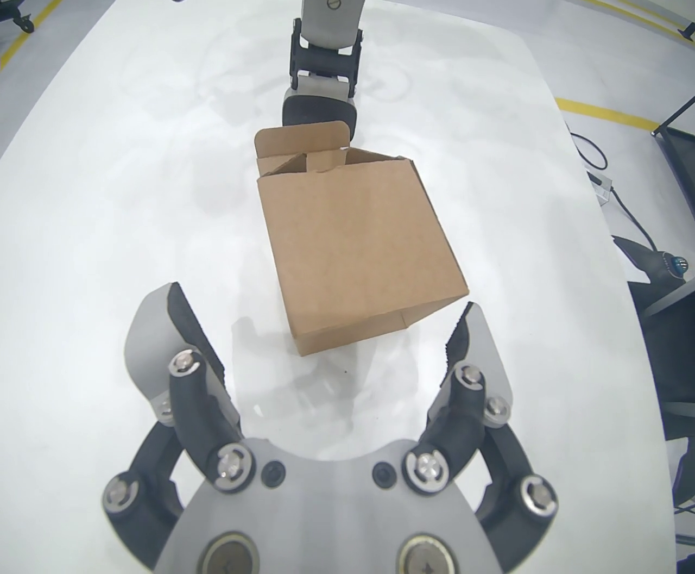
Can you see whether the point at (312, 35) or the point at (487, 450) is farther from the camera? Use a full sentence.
Between the point at (312, 35) and the point at (487, 450), the more distant from the lens is the point at (312, 35).
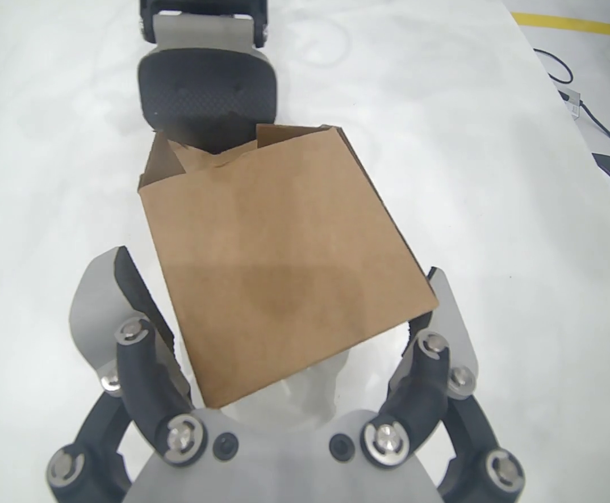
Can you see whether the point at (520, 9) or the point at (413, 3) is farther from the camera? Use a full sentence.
Between the point at (520, 9) and the point at (413, 3), the more distant from the lens is the point at (520, 9).
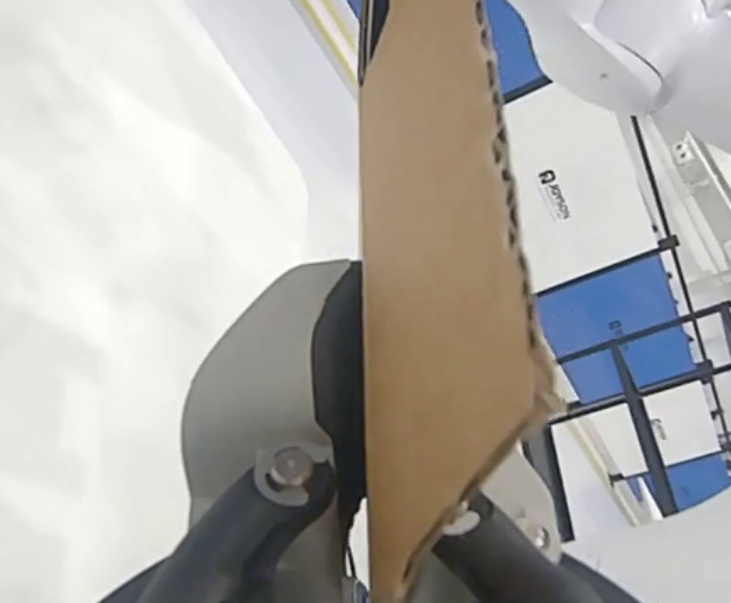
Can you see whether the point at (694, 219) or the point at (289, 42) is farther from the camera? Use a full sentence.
Between the point at (694, 219) and the point at (289, 42), the more distant from the lens is the point at (694, 219).
